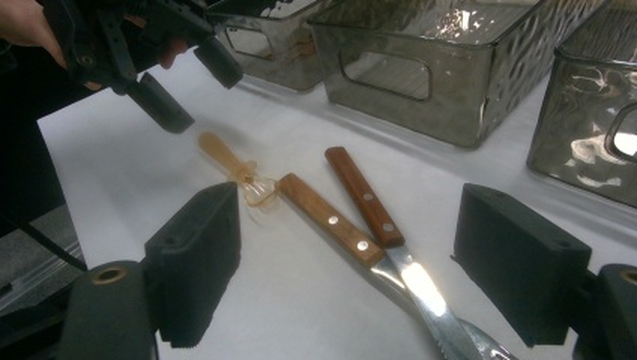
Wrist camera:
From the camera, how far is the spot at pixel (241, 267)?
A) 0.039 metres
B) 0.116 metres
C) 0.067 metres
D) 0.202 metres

D) 0.202 metres

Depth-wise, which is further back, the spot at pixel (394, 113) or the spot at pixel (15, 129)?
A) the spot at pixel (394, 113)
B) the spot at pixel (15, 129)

B) the spot at pixel (15, 129)

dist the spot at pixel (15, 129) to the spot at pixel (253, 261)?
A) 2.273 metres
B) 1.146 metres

B) 1.146 metres

